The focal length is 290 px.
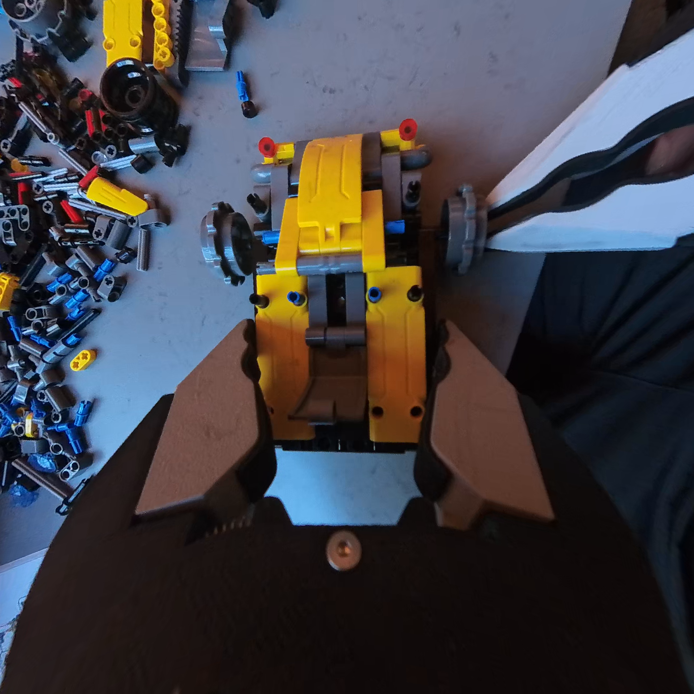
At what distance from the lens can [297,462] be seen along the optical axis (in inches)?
6.54

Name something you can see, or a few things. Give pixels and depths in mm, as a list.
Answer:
- yellow car (339, 285): 125 mm

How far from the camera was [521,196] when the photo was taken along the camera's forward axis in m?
0.119

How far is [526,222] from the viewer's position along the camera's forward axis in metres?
0.118

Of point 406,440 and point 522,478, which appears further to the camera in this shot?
point 406,440

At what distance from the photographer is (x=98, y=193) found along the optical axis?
168 millimetres

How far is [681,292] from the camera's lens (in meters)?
0.229

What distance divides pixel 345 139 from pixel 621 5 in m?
0.159

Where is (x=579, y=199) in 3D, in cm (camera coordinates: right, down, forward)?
(11.9, -7.6, 15.0)

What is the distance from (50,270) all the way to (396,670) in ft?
0.800

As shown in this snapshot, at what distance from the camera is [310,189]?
0.374ft

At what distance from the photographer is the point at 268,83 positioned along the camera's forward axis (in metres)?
0.165

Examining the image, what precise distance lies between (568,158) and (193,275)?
0.187 m

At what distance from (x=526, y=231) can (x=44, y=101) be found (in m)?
0.277

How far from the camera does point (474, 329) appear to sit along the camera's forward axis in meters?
0.155

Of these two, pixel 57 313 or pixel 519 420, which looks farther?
pixel 57 313

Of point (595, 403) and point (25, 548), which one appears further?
point (595, 403)

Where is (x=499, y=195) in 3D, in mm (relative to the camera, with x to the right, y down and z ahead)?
(66, -65, 125)
